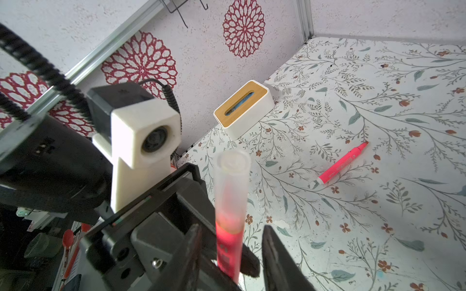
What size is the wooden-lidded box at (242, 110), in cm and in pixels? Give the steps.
True span ~ 18.0 cm
Opposite edges: (222, 128), (268, 88)
Span in pixels = sqrt((268 - 222)**2 + (128 - 88)**2) = 61 px
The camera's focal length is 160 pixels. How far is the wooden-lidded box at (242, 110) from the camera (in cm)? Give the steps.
Depth = focal length * true span / span in pixels = 160 * 18.0 / 61 = 47.2 cm
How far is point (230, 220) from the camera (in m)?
0.073
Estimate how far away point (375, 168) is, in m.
0.300
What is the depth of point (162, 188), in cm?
14.6
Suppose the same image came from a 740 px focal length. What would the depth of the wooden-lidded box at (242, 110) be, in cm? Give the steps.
Depth = focal length * true span / span in pixels = 740 * 18.0 / 61 = 218.4 cm
